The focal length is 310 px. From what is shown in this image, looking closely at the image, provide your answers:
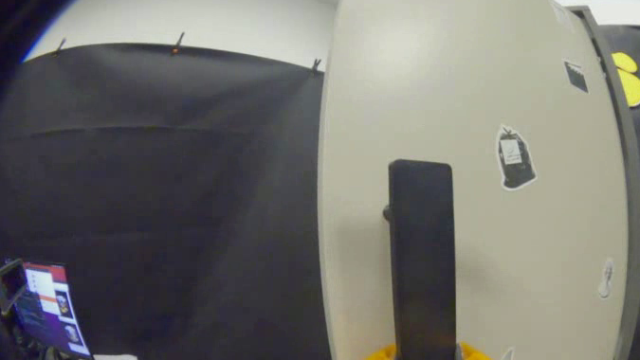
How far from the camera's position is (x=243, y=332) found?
704 mm

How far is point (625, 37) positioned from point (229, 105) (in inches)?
48.17

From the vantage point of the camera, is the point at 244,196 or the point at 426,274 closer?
the point at 426,274

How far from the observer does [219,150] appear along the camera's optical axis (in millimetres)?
786

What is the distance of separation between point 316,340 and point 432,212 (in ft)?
2.810

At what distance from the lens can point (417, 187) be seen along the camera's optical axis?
0.121 metres

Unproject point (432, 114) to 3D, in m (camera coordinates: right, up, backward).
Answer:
(0.061, 0.044, -0.161)

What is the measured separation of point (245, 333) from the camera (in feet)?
2.315

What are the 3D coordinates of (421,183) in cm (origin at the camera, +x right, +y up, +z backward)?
(4.2, -0.1, -12.1)

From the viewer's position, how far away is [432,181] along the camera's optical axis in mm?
121

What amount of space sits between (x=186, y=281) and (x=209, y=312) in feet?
0.340

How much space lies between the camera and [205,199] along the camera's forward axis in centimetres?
73.4

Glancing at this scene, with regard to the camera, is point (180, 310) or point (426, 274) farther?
point (180, 310)

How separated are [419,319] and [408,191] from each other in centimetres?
6.4

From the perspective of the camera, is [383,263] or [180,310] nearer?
[383,263]

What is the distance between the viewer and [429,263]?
11.7 cm

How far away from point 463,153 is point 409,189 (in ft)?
0.194

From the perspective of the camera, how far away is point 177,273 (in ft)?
2.140

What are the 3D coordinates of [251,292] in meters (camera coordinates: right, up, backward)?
(-0.201, -0.321, -0.753)

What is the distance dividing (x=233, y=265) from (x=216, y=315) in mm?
154

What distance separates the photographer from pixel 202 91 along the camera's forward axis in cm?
78.4
